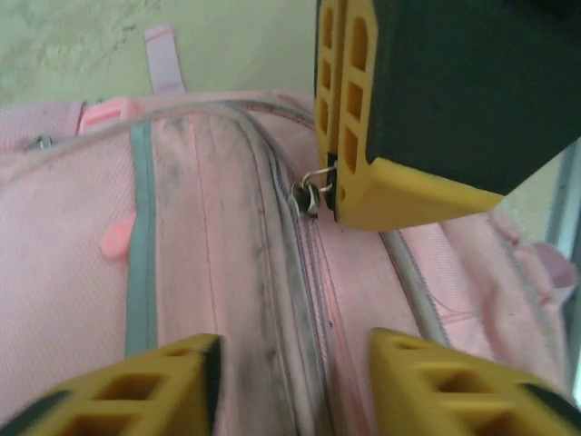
Query: From this vantage point, how far off is point [198, 84]?
Result: 295 mm
Query: From this vantage point, how far off is point [117, 242]?
Result: 135 mm
Query: From this vantage point, how far off is point [228, 152]?
Result: 128 mm
Query: From this vantage point, how far off is point [188, 271]?
Result: 120 mm
